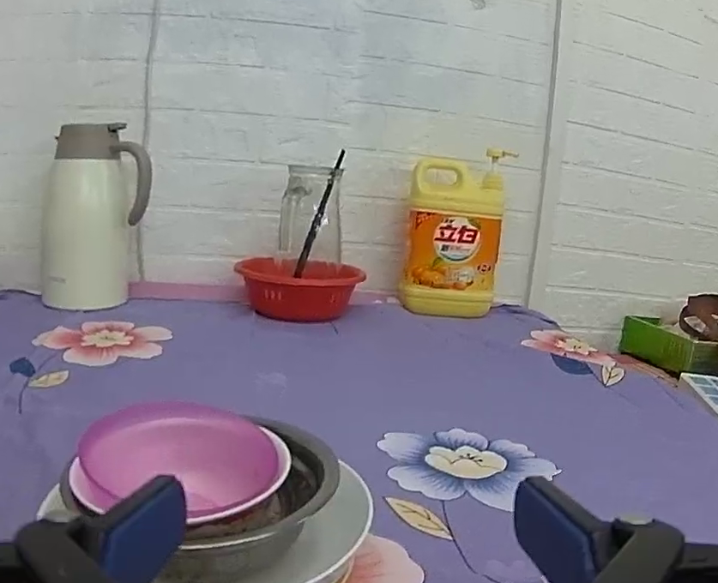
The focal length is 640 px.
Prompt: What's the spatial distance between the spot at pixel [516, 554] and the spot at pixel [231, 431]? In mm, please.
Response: 191 millimeters

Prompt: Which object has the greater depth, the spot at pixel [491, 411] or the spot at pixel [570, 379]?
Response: the spot at pixel [570, 379]

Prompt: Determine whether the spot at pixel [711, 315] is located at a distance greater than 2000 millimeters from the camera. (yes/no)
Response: no

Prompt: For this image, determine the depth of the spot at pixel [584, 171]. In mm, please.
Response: 1104 millimeters

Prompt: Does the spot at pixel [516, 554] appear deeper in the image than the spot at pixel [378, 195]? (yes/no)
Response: no

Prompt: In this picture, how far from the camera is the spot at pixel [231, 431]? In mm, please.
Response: 343 millimeters

